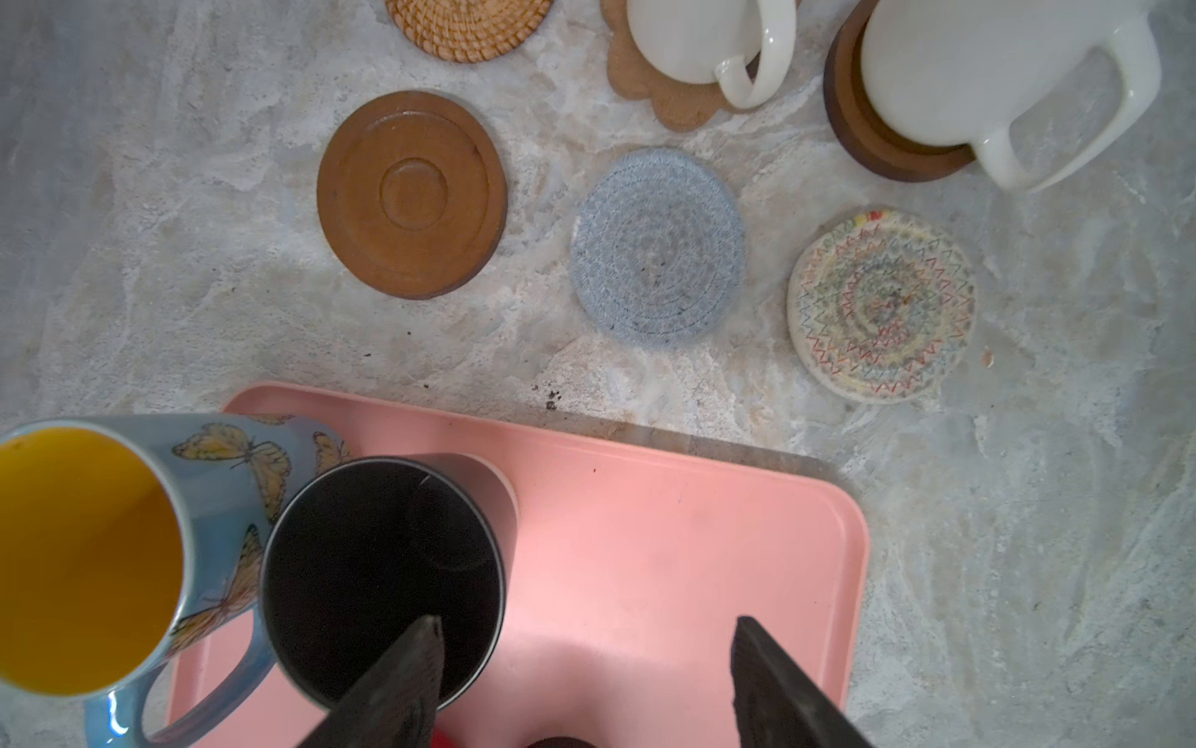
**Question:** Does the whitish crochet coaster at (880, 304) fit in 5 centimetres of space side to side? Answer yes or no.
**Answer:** no

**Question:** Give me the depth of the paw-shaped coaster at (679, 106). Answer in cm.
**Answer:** 24.6 centimetres

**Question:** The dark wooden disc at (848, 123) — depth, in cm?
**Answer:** 24.1 centimetres

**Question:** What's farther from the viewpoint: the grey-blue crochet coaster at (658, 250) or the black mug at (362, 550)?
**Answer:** the grey-blue crochet coaster

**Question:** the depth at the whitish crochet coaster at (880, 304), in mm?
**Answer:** 246 millimetres

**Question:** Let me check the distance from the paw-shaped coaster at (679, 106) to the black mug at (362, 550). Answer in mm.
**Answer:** 285 millimetres

